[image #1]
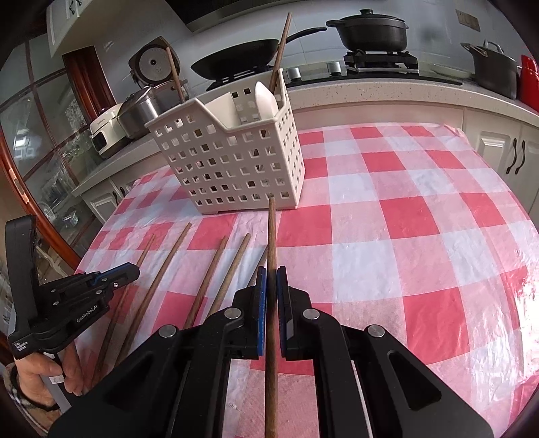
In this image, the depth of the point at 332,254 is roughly 17.8 cm.
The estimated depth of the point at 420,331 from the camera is 10.4 cm.
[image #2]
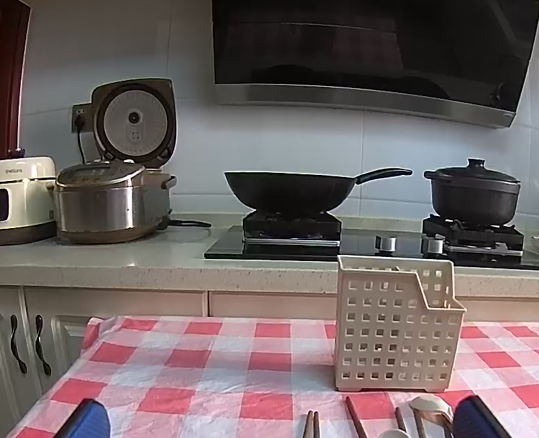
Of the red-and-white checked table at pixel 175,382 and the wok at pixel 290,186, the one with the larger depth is the wok.
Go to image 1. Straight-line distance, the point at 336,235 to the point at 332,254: 2.3 cm.
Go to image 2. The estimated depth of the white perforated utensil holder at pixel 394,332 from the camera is 43.5 cm.
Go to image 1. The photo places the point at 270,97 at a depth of 15.9 cm.
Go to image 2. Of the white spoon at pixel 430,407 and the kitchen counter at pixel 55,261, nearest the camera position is the white spoon.
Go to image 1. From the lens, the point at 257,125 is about 16.6 cm away.
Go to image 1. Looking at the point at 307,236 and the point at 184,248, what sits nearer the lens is the point at 307,236.
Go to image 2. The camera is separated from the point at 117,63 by 122.8 cm.
